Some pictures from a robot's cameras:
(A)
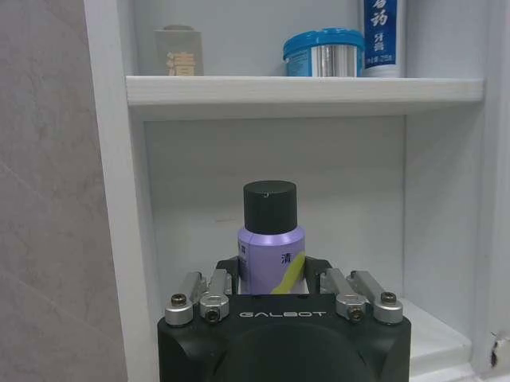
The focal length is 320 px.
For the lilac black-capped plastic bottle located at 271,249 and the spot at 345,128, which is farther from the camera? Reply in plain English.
The spot at 345,128 is further.

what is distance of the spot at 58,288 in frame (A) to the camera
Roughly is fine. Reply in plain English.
The camera is 29 centimetres from the spot at 58,288 in frame (A).

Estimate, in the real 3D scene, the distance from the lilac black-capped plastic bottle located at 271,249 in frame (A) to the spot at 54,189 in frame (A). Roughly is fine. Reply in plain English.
About 22 centimetres apart.

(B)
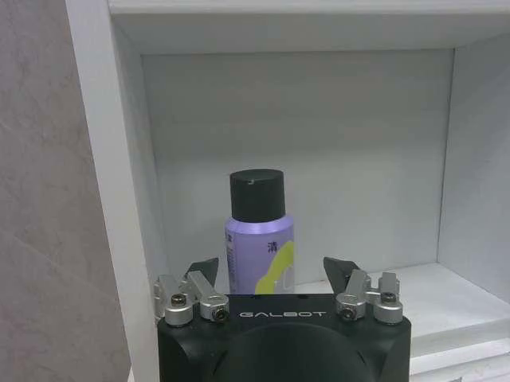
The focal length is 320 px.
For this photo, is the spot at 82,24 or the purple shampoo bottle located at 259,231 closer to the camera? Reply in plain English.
Going with the spot at 82,24.

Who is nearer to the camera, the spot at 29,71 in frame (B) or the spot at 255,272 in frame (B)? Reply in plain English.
the spot at 255,272 in frame (B)

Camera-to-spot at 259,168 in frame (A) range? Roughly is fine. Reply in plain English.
It's roughly 30 centimetres from the lens.

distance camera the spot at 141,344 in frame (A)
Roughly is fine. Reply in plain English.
The spot at 141,344 in frame (A) sits about 20 centimetres away.

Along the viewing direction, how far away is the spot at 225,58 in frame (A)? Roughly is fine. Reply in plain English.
Around 28 centimetres.

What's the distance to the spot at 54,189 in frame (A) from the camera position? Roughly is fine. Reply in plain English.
Depth: 28 centimetres.

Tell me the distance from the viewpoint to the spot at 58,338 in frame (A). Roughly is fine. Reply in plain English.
Looks like 29 centimetres.

